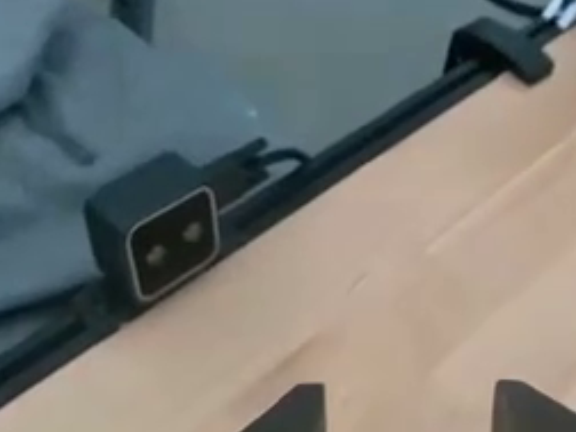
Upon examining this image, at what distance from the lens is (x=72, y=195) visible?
571 millimetres

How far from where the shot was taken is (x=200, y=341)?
312mm

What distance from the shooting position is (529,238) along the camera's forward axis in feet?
1.175

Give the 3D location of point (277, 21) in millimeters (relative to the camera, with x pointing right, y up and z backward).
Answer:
(-19, 442, -1763)

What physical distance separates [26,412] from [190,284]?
0.085 meters

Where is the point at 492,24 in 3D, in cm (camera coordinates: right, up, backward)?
(12.6, 11.7, -45.7)

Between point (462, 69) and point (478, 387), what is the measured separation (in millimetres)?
212

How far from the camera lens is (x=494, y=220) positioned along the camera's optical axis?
0.365m

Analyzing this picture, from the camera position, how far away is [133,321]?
317 mm

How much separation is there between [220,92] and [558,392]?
1.381 ft

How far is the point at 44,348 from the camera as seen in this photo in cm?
30.5

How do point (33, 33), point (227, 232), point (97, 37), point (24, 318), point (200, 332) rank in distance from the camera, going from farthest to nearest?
1. point (97, 37)
2. point (33, 33)
3. point (24, 318)
4. point (227, 232)
5. point (200, 332)

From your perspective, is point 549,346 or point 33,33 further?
point 33,33

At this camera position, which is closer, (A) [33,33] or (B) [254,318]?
(B) [254,318]

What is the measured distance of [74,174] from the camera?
0.577 metres

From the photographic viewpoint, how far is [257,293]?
329mm

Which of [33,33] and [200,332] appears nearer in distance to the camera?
[200,332]

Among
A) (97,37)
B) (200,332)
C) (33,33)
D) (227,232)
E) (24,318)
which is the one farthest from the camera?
(97,37)

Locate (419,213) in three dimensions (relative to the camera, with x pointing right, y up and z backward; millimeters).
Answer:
(65, 1, -365)

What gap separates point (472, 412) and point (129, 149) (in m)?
0.379

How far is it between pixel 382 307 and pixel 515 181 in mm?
111

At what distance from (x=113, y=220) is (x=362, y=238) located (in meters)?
0.122

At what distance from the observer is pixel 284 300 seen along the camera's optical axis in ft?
1.073
